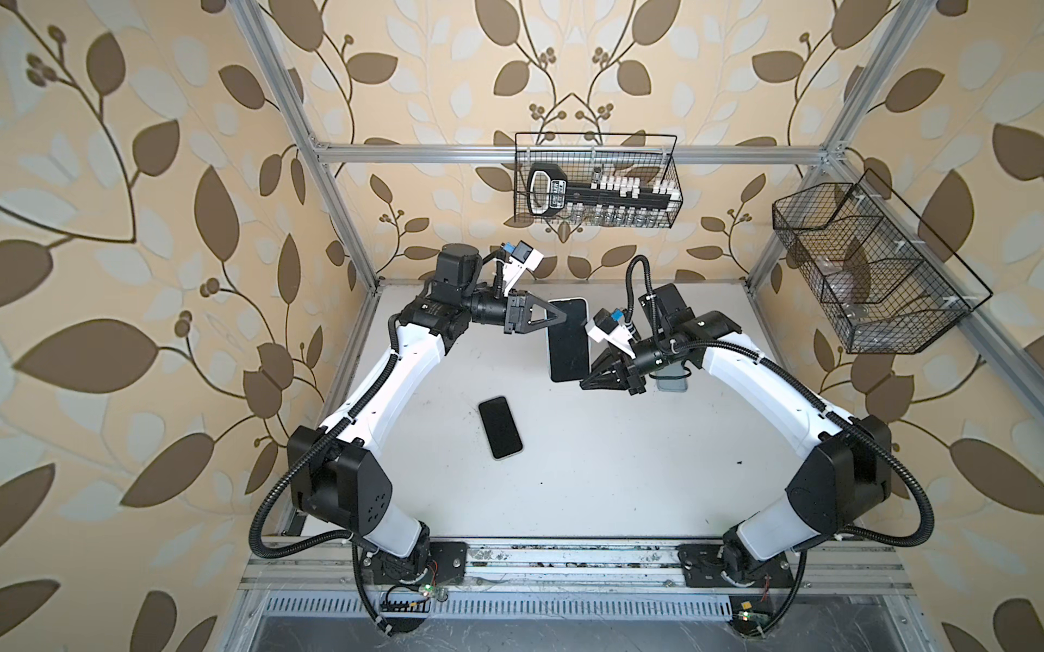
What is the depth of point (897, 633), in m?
0.691
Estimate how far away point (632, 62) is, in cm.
79.8
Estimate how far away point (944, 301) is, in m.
0.641
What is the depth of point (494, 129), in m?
0.908
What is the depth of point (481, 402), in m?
0.967
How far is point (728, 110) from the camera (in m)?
0.868
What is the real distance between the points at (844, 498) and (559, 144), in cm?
82.5
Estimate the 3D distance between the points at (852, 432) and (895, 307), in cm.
45.9
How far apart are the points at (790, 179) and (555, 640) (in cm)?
112.2
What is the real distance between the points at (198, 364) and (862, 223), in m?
1.235
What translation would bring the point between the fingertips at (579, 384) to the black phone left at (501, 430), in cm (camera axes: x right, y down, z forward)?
-15.8, 13.7, 20.2
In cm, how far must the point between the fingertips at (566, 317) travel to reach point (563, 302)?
2.4
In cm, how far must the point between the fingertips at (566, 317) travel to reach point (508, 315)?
10.5
